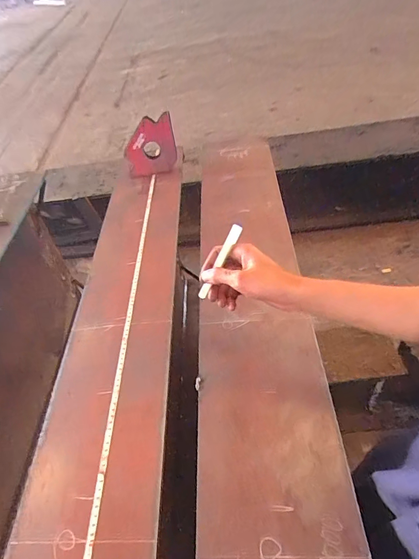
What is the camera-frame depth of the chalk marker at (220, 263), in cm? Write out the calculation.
Edges: (239, 225), (201, 299)
True size across the view ≈ 11.2 cm
Size in pixels = √((239 - 201)² + (299 - 225)²) = 83 px
Focal length ≈ 370 px
Depth = focal length × true size / size in pixels = 370 × 11.2 / 83 = 49.9 cm
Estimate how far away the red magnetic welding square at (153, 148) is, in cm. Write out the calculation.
Edges: (147, 116), (147, 176)
True size across the view ≈ 15.7 cm
Size in pixels = 176 - 116 = 60 px
Depth = focal length × true size / size in pixels = 370 × 15.7 / 60 = 96.8 cm
